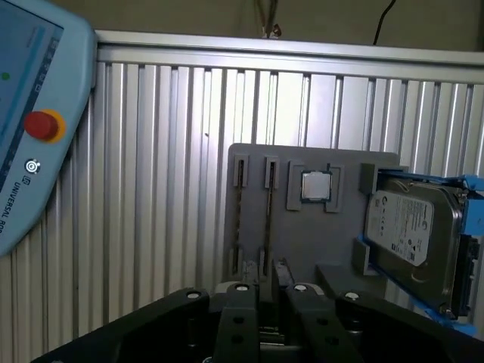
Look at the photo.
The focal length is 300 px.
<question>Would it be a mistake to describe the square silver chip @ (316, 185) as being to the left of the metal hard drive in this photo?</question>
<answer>No.</answer>
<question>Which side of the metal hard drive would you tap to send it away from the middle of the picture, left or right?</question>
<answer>Left.</answer>
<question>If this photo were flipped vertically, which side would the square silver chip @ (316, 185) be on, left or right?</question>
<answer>Right.</answer>
